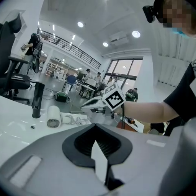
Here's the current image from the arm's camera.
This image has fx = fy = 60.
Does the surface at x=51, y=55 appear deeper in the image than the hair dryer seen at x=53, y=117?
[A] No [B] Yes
B
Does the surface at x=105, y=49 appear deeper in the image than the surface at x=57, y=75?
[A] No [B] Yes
B
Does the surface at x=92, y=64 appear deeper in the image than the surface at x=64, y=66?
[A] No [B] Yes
B
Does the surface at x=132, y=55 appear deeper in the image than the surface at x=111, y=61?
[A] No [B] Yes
A
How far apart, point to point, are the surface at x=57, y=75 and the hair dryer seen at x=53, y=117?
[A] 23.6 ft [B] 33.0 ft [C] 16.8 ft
C
